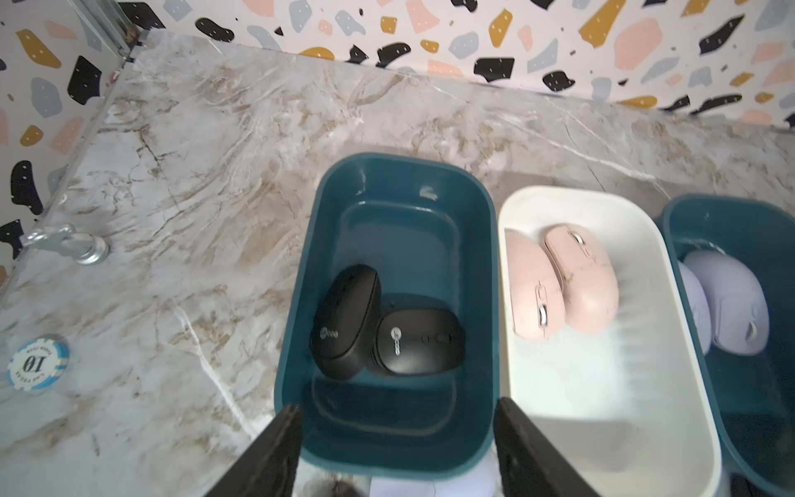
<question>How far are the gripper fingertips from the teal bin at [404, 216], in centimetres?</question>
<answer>approx 23.6 centimetres</answer>
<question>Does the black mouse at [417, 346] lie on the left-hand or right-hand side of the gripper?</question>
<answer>I'm going with right.</answer>
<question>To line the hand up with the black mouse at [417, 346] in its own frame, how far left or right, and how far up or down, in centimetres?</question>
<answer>It's 2.2 centimetres right and 8.7 centimetres down in the gripper's frame.</answer>
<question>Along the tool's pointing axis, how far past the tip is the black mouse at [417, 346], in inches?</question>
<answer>4.9 inches.</answer>
